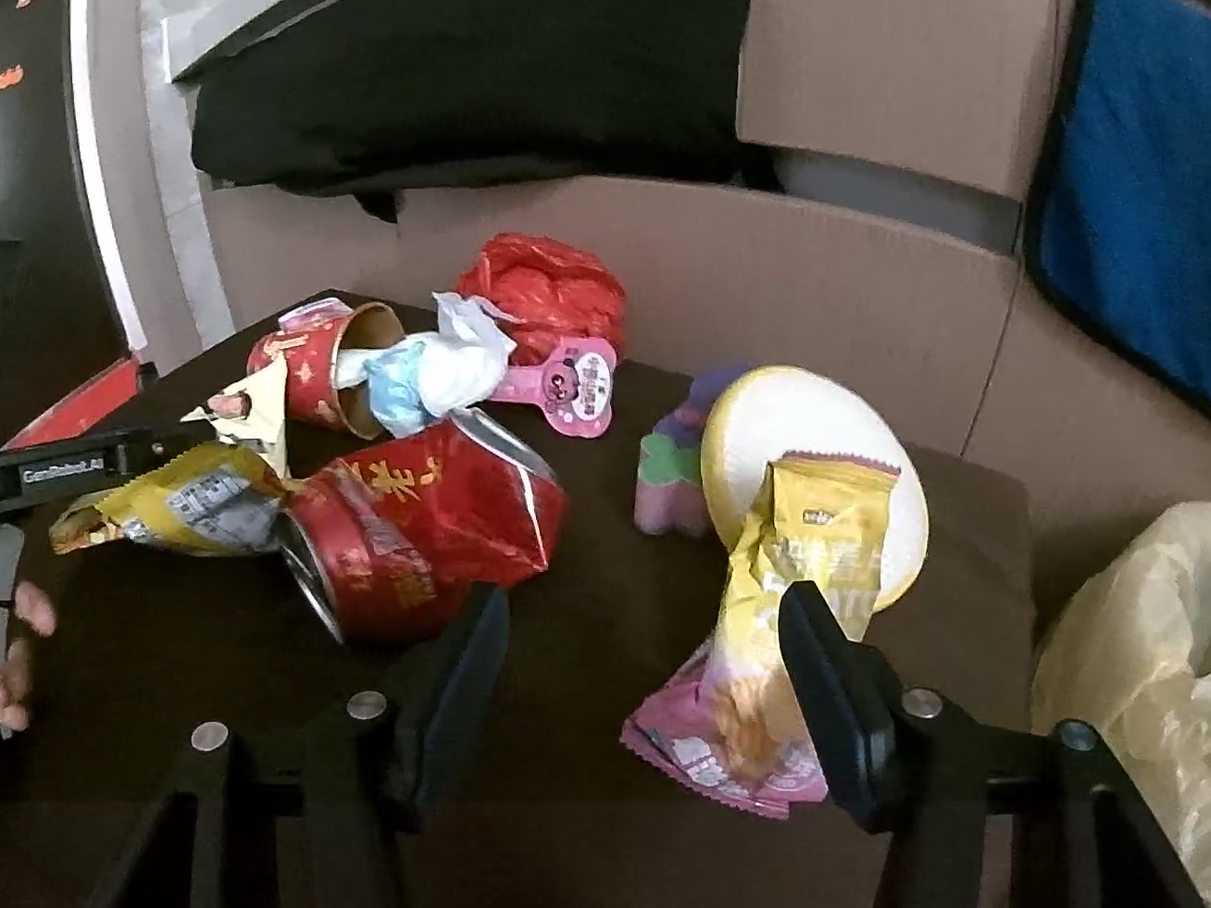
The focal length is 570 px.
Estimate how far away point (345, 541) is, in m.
0.16
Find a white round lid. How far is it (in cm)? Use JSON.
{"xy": [790, 416], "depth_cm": 22.1}
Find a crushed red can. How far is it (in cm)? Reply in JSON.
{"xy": [433, 540], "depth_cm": 18.1}
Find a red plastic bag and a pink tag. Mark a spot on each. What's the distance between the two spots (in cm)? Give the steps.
Red plastic bag: at (546, 289), depth ≈ 30.9 cm
Pink tag: at (577, 391), depth ≈ 28.9 cm
Difference across the image ≈ 6.4 cm
Depth difference = 30.9 - 28.9 = 2.0 cm
Total distance = √(difference across the image² + depth difference²) = √(6.4² + 2.0²) = 6.7 cm
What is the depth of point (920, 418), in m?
0.29
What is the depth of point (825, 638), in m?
0.09
